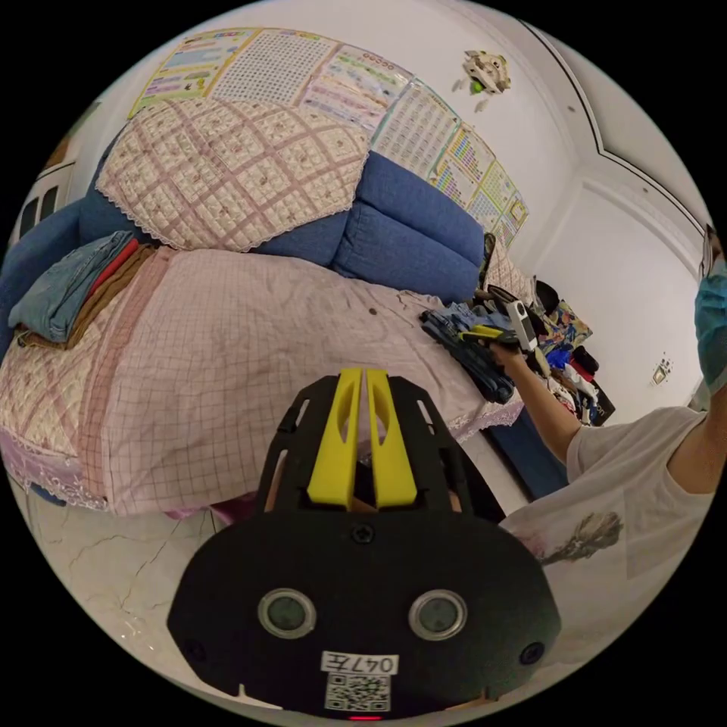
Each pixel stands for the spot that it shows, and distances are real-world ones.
Compute the norm of the vector from the spot at pixel 500,379 to the spot at pixel 190,294. Answer in a sentence. Measured point to point, the spot at pixel 500,379 and the spot at pixel 190,294 are 40.4 inches apart.
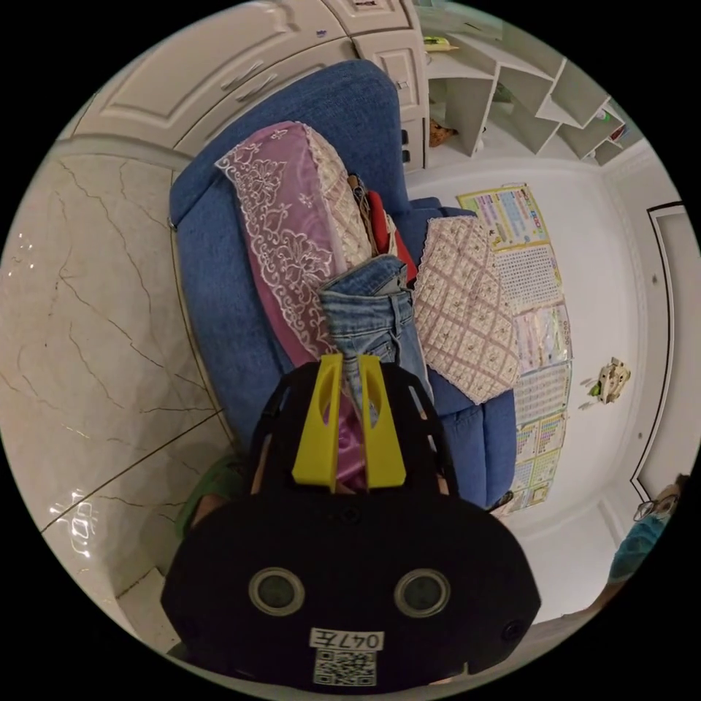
Compute the norm of the vector from the spot at pixel 355,187 to the spot at pixel 205,289. Answer in a sentence. Measured point to point, the spot at pixel 355,187 and the spot at pixel 205,289 are 20.4 inches apart.
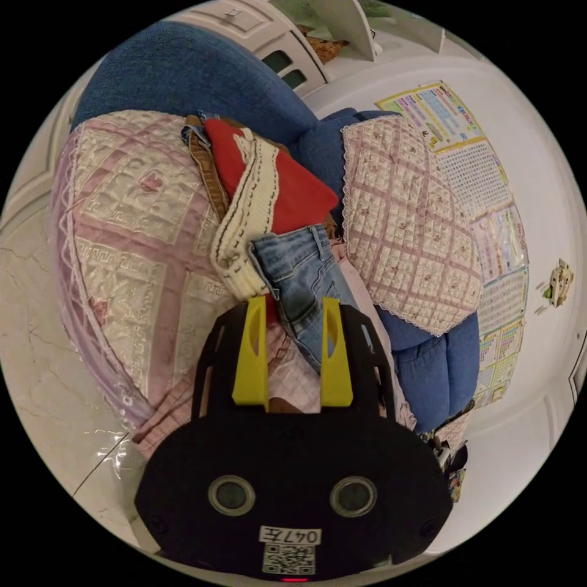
Compute the norm of the vector from the spot at pixel 447,318 to the spot at pixel 421,384. Answer in a sentence. Measured point to point, the spot at pixel 447,318 and the spot at pixel 421,384 are 18.0 inches apart.
